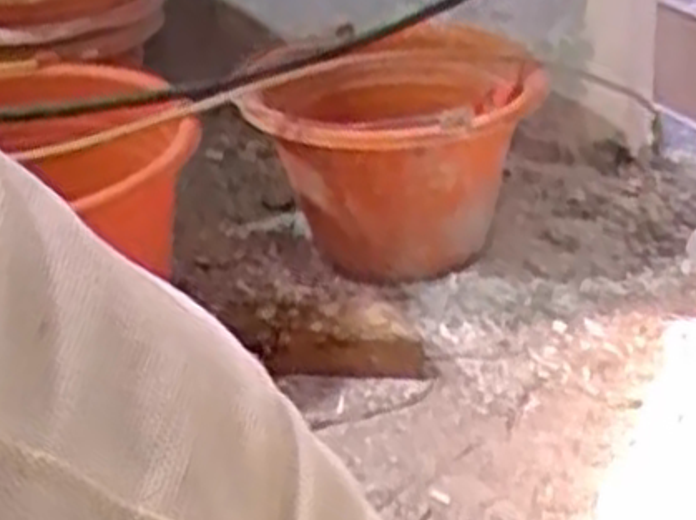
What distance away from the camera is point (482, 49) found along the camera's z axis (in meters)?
1.142

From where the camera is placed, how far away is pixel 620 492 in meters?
0.858

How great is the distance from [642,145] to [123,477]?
3.783 ft

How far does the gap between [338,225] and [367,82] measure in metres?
0.191

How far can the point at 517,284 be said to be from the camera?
3.546 feet

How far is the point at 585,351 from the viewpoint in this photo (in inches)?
39.39

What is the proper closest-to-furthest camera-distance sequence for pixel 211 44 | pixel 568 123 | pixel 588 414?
pixel 588 414
pixel 568 123
pixel 211 44

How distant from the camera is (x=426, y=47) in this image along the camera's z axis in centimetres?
115.3

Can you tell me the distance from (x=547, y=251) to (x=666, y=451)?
0.304 meters

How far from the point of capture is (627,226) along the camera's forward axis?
1.179m

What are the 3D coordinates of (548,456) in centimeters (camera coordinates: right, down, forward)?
(14.3, 14.0, 87.8)

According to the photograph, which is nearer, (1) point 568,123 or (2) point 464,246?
(2) point 464,246

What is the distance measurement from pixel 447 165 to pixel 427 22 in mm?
249

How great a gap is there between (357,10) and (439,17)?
113mm

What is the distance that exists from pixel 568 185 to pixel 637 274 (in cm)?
17.4

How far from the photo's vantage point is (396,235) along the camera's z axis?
1073mm

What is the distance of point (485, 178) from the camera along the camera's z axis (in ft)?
3.577

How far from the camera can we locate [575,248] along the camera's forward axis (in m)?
1.153

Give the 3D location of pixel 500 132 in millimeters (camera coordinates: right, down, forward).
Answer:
(127, -106, 1038)

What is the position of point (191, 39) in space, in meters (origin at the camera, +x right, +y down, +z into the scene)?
(-0.172, -0.244, 1.403)

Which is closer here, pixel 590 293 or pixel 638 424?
pixel 638 424

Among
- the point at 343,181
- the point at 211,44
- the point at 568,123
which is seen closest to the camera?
the point at 343,181

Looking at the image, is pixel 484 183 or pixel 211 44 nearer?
pixel 484 183
